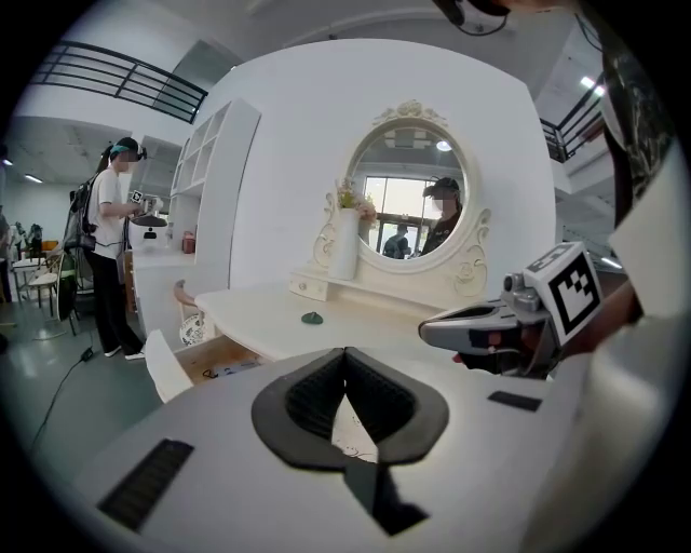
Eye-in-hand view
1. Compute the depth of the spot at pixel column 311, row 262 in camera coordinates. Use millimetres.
699 millimetres
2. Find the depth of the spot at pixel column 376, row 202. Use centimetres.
61.3 centimetres
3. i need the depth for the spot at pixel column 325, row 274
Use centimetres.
58.9 centimetres
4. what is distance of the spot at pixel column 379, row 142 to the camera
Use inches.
22.5 inches
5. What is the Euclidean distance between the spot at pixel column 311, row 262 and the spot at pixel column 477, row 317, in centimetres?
63.3 centimetres
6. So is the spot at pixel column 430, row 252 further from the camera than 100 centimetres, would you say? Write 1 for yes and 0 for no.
0
